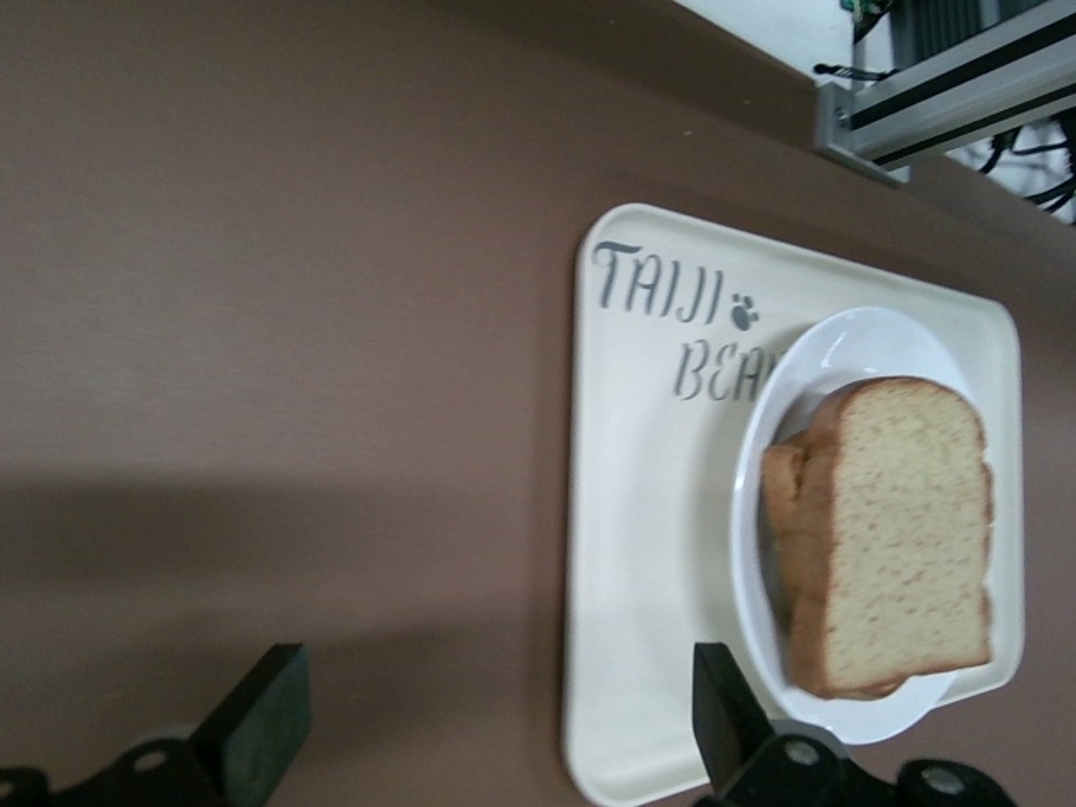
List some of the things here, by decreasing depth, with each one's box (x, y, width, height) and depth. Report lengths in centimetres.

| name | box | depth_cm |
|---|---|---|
| white plate | [730, 308, 242, 435] | 34.7 |
| white rectangular tray | [563, 205, 461, 600] | 31.5 |
| bread slice | [763, 377, 229, 321] | 29.2 |

